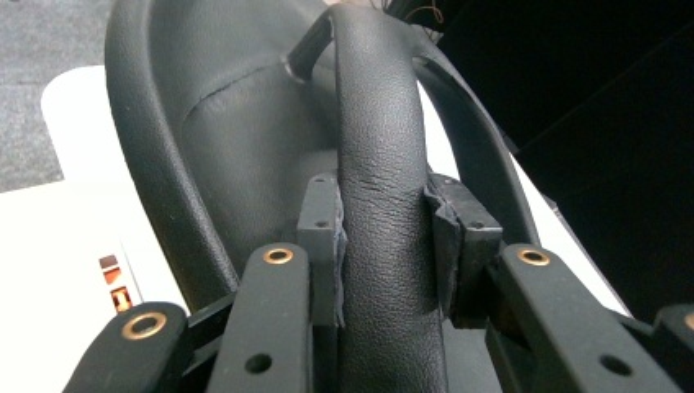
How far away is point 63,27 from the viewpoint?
1.06 metres

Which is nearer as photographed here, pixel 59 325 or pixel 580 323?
pixel 580 323

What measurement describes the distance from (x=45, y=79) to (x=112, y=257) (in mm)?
1021

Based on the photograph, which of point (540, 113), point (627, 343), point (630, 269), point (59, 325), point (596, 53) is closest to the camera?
point (627, 343)

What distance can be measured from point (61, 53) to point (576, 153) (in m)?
1.46

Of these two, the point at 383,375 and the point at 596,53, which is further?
the point at 596,53

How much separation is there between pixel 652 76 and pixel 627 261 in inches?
16.69

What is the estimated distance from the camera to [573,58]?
0.96 meters

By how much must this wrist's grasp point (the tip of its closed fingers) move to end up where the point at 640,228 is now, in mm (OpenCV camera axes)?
(647, 69, 676)

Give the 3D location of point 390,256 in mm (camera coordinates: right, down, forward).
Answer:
(11, 15, 88)

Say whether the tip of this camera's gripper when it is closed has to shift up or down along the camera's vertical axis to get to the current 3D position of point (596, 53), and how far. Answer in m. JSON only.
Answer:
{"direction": "up", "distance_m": 0.376}

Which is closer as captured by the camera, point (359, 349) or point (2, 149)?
point (359, 349)

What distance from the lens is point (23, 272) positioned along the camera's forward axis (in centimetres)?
24.8

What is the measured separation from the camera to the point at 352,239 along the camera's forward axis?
0.296 feet

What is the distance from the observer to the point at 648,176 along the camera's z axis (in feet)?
2.58

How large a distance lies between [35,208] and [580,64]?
116.4cm

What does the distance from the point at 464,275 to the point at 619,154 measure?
98.4 centimetres

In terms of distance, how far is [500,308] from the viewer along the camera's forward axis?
7.0 centimetres

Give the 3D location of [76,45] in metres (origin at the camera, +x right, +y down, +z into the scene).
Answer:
(-0.810, -0.454, 1.053)

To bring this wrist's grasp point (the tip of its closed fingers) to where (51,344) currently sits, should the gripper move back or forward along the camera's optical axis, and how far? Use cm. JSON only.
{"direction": "forward", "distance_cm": 12.5}

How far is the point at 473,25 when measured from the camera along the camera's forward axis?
1193mm

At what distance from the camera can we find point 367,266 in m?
0.09

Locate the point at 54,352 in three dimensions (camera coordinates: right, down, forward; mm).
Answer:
(-195, 104, 235)

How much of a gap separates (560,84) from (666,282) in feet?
1.86

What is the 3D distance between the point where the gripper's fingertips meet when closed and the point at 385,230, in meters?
0.02

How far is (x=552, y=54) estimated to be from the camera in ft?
3.29

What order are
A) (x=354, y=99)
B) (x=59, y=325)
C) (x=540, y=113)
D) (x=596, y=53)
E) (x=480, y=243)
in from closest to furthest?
(x=480, y=243) < (x=354, y=99) < (x=59, y=325) < (x=596, y=53) < (x=540, y=113)
